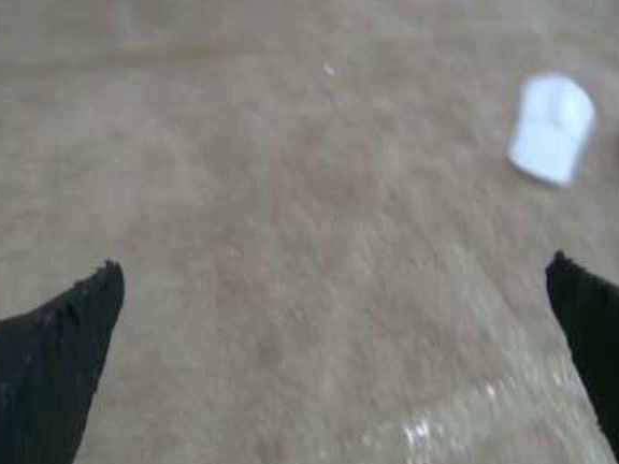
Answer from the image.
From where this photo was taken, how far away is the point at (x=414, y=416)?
43.9 centimeters.
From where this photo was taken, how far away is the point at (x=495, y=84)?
84.1 centimeters.
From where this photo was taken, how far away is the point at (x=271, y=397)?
43.8 centimeters.
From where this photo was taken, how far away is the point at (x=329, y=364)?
46.6 centimeters.
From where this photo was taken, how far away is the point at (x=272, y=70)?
80.9 centimeters.
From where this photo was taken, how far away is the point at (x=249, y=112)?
72.8 centimeters.
